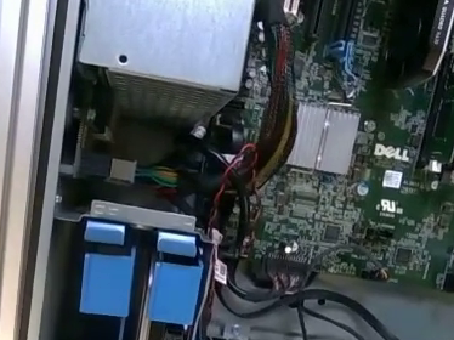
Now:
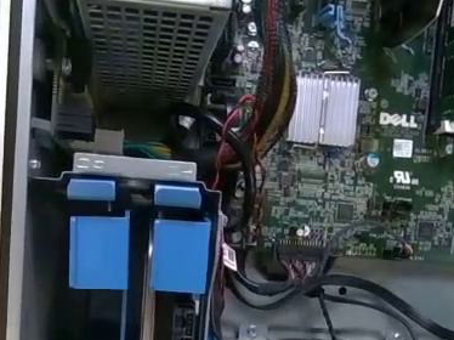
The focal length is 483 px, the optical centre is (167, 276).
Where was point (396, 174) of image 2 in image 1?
[383, 202]
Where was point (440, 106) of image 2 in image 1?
[431, 145]
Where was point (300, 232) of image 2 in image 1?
[288, 249]
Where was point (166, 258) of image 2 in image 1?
[163, 294]
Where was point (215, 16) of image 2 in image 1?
[225, 94]
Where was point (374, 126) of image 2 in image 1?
[368, 157]
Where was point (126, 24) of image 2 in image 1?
[147, 86]
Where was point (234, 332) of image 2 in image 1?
[220, 328]
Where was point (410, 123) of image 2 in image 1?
[403, 156]
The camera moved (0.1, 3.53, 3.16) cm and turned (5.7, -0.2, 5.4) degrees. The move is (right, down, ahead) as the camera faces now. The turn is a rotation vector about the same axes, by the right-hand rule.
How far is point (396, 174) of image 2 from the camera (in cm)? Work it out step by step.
Match in image 1: (383, 202)
Lens distortion: small
With the camera's turn undone = (383, 202) rotated by (-5.7, 0.2, -5.4) degrees = (377, 231)
Shift in y = 231 - 174 = 57 px
Pixels from centre = 231 - 276 = -45 px
Depth = (focal length * move down - pixels from centre * move ahead) / shift = (483 * 3.53 - (-45) * 3.16) / 57 = (1704.99 - (-142.2)) / 57 = 1847.19 / 57 = 32.4 cm
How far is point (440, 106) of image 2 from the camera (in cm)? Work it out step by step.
Match in image 1: (431, 145)
Lens distortion: small
With the camera's turn undone = (431, 145) rotated by (-5.7, 0.2, -5.4) degrees = (416, 172)
Shift in y = 172 - 106 = 66 px
Pixels from centre = 172 - 276 = -104 px
Depth = (focal length * move down - pixels from centre * move ahead) / shift = (483 * 3.53 - (-104) * 3.16) / 66 = (1704.99 - (-328.64)) / 66 = 2033.63 / 66 = 30.8 cm
